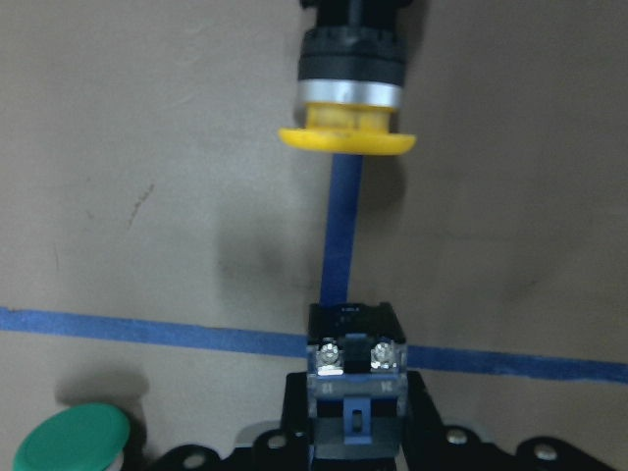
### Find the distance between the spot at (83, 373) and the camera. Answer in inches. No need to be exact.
I'd estimate 7 in.

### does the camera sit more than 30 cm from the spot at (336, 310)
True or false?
False

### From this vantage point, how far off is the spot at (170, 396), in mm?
Close to 180 mm.

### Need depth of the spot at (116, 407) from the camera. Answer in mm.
181 mm, roughly.

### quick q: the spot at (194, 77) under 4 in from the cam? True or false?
False

